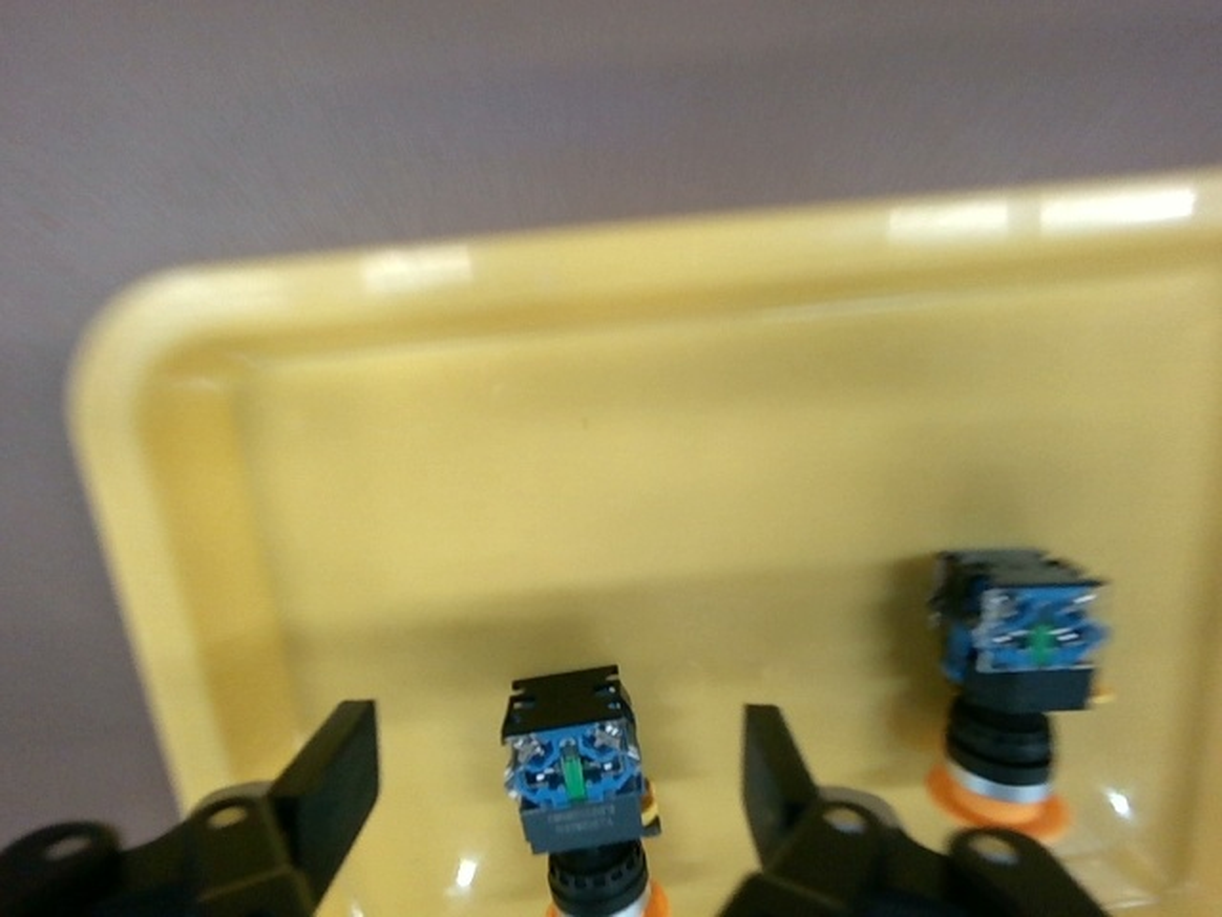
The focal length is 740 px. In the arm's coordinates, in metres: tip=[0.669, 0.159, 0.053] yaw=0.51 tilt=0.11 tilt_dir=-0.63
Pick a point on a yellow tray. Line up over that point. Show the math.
Yellow tray: pixel (413, 478)
Going straight down, the gripper lands at: (568, 619)
Error right in the picture ≈ -0.043 m
Error up in the picture ≈ 0.045 m
Picture right, in the arm's axes = (cos(yaw), sin(yaw)) = (cos(0.51), sin(0.51)) = (0.873, 0.488)
Picture up, in the arm's axes = (-sin(yaw), cos(yaw)) = (-0.488, 0.873)
Move = error right × picture right + error up × picture up = -0.043 × (0.873, 0.488) + 0.045 × (-0.488, 0.873) = (-0.059, 0.018) m
New position = tip + move = (0.669, 0.159) + (-0.059, 0.018) = (0.610, 0.177) m
Length of the move = √((-0.059)² + 0.018²) = 0.062 m
Lined up already (within 0.02 m)? 0.062 ≥ 0.02, so no
